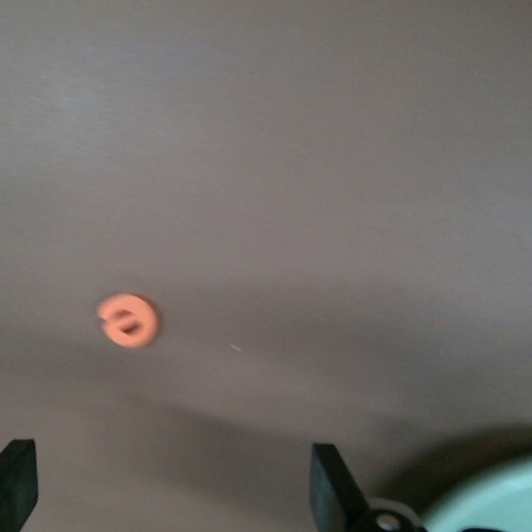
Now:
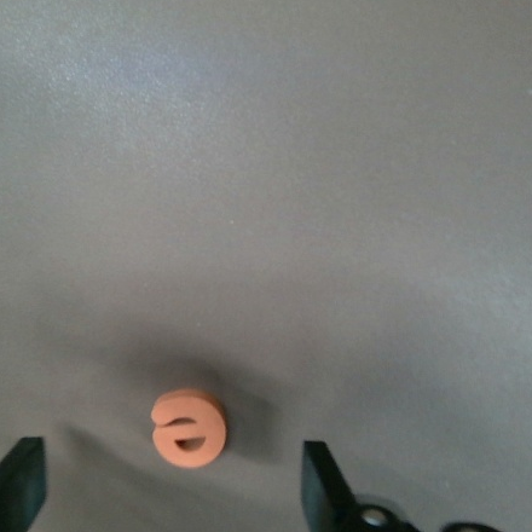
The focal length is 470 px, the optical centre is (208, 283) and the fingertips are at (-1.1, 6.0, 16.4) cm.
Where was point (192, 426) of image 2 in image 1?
[131, 317]
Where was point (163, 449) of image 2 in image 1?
[112, 335]
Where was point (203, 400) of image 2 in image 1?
[138, 298]
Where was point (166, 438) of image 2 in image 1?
[114, 330]
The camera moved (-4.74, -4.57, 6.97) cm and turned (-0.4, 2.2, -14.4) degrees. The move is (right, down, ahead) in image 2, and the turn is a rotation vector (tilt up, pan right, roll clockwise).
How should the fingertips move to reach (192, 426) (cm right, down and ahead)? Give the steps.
Same point in image 1: (131, 317)
Lens distortion: small
Without the rotation = (131, 317) rotated by (0.4, -2.2, 14.4) degrees = (107, 291)
Shift in y = 291 - 426 = -135 px
Pixels from centre = 291 - 283 = 8 px
Depth = (focal length · move down - pixels from centre · move ahead) / shift = (470 · (-4.57) - 8 · 6.97) / (-135) = (-2147.9 - 55.76) / (-135) = -2203.66 / (-135) = 16.3 cm
Right of the camera = (x - centre x) · depth / focal length = (192 - 208) · 16.3 / 470 = -0.6 cm
Down from the camera = (y - centre y) · depth / focal length = (426 - 283) · 16.3 / 470 = 5.0 cm
From the fingertips = (right, down, depth) - fingertips = (-0.6, 5.0, 16.3) - (-1.1, 6.0, 16.4) = (0.5, -1.0, -0.1) cm
Is that point where the fingertips would close? yes
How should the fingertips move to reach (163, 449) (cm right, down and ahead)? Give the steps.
Same point in image 1: (112, 335)
Lens distortion: small
Without the rotation = (112, 335) rotated by (0.4, -2.2, 14.4) degrees = (84, 304)
Shift in y = 304 - 449 = -145 px
Pixels from centre = 304 - 283 = 21 px
Depth = (focal length · move down - pixels from centre · move ahead) / shift = (470 · (-4.57) - 21 · 6.97) / (-145) = (-2147.9 - 146.37) / (-145) = -2294.27 / (-145) = 15.8 cm
Right of the camera = (x - centre x) · depth / focal length = (163 - 208) · 15.8 / 470 = -1.5 cm
Down from the camera = (y - centre y) · depth / focal length = (449 - 283) · 15.8 / 470 = 5.6 cm
From the fingertips = (right, down, depth) - fingertips = (-1.5, 5.6, 15.8) - (-1.1, 6.0, 16.4) = (-0.4, -0.4, -0.6) cm
Is that point where the fingertips would close? yes
